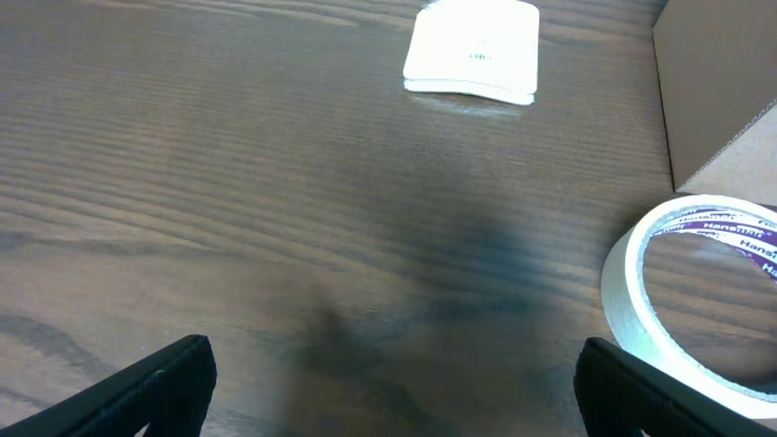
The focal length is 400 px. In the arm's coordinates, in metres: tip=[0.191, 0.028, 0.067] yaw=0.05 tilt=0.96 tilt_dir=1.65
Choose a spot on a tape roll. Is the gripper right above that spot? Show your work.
Tape roll: pixel (724, 219)
Going straight down, the gripper lands at: (394, 391)
Offset right in the image ≈ 0.150 m
Offset up in the image ≈ 0.071 m
Image right, in the arm's axes = (cos(yaw), sin(yaw)) = (cos(0.05), sin(0.05)) = (0.999, 0.050)
Image up, in the arm's axes = (-sin(yaw), cos(yaw)) = (-0.050, 0.999)
Move = offset right · image right + offset up · image up = 0.150 · (0.999, 0.050) + 0.071 · (-0.050, 0.999) = (0.146, 0.078) m
Target = tip + move = (0.191, 0.028) + (0.146, 0.078) = (0.337, 0.106) m
Length of the move = √(0.146² + 0.078²) = 0.166 m
Lined up (within 0.02 m)? 0.166 ≥ 0.02, so no
